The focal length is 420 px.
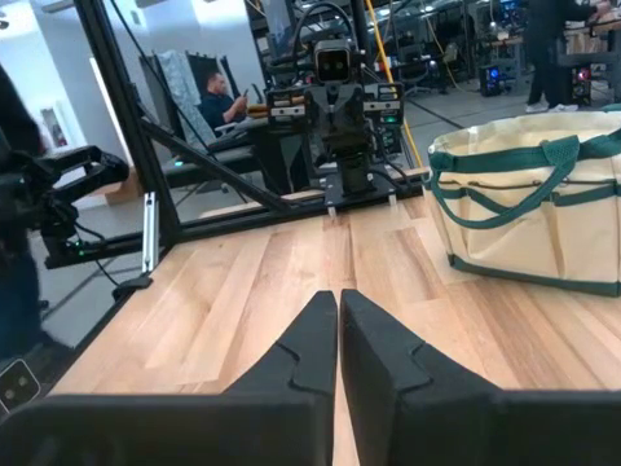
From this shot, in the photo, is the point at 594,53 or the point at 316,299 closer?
the point at 316,299

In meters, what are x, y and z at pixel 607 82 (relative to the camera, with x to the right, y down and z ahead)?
(3.265, -1.657, 4.670)

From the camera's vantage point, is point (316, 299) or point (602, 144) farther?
point (602, 144)

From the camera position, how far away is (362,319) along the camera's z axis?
0.280ft

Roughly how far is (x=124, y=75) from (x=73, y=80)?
17.318 ft

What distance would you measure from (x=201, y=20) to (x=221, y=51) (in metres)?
0.42

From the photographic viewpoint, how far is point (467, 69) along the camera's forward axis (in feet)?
19.09

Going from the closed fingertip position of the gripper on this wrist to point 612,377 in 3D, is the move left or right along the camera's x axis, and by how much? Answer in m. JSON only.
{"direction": "right", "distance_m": 0.206}

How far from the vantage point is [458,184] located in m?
0.40

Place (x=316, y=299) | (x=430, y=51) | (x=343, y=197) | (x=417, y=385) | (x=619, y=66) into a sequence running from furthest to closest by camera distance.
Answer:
(x=430, y=51)
(x=619, y=66)
(x=343, y=197)
(x=316, y=299)
(x=417, y=385)

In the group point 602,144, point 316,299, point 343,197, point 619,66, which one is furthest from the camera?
point 619,66

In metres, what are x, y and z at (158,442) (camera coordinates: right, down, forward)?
(-0.013, 0.018, 0.035)

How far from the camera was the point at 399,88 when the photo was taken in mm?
566

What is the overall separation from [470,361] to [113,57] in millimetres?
689

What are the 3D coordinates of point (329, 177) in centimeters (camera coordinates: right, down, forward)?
(3.7, -11.0, 84.4)

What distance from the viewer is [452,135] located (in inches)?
18.63

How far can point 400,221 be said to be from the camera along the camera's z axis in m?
0.66

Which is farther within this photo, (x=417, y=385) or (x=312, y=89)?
(x=312, y=89)

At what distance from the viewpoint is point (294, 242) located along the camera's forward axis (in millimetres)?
672

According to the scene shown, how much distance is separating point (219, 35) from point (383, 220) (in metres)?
5.13

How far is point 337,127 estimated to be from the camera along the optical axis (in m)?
0.57

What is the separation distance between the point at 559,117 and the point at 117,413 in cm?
52.0

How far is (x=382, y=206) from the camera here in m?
0.74

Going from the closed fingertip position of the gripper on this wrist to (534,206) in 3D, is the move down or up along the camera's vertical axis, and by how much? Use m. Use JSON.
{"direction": "up", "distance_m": 0.042}

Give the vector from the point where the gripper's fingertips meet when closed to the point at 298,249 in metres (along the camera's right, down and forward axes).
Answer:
(-0.026, 0.006, 0.530)

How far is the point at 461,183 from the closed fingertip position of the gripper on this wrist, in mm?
322

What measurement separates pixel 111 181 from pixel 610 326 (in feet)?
3.14
